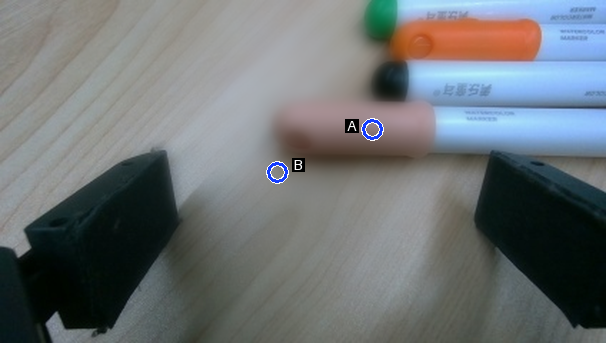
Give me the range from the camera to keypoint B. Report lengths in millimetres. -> 100 mm
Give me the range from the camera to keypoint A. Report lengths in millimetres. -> 89 mm
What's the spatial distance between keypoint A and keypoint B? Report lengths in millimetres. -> 32 mm
